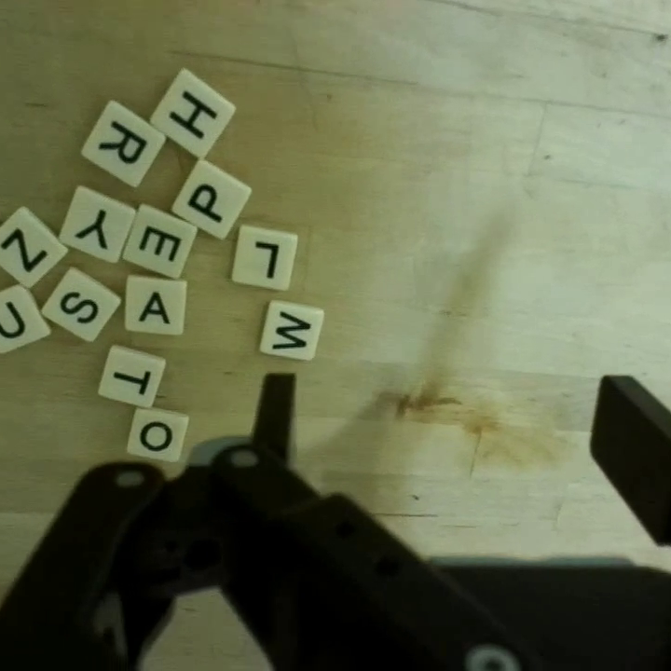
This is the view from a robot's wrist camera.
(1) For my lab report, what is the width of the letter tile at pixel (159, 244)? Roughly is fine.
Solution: about 2cm
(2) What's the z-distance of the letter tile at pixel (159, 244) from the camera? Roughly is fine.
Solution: about 21cm
